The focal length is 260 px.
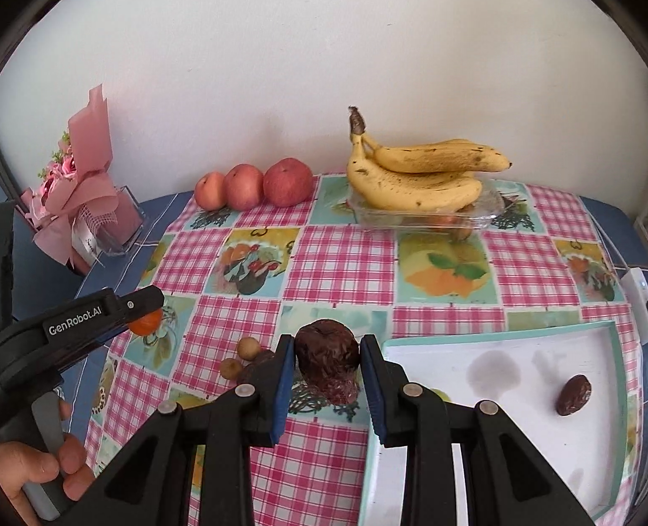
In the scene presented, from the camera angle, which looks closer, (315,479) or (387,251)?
(315,479)

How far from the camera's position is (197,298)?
315mm

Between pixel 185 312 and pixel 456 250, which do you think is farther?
pixel 185 312

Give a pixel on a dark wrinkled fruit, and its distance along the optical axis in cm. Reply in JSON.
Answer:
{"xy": [328, 363], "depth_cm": 10.4}

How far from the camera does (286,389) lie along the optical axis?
8.4 cm

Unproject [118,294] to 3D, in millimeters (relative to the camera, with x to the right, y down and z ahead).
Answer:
(-383, 52, 366)

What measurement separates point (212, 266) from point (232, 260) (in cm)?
3.3

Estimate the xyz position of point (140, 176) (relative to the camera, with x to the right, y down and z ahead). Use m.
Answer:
(-0.462, -0.226, 0.504)

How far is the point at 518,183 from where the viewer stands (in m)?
0.33

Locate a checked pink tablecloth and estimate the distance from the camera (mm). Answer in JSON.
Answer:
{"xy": [339, 265], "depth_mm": 298}

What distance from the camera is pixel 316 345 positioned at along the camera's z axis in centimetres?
10.6

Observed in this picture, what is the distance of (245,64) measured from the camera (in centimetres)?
30.1

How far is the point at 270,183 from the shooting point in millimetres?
363

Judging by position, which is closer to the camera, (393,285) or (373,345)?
(373,345)

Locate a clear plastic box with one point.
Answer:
(490, 210)

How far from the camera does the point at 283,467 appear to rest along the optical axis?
0.578 ft

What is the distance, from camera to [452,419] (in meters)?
0.06

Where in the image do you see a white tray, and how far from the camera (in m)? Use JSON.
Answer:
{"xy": [515, 399], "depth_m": 0.164}

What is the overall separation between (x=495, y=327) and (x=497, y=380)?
5.5 cm

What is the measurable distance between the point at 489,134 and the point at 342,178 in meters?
0.26

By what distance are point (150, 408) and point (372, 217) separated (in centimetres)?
35.4

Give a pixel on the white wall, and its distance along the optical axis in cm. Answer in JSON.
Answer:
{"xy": [284, 72], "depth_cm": 30.8}
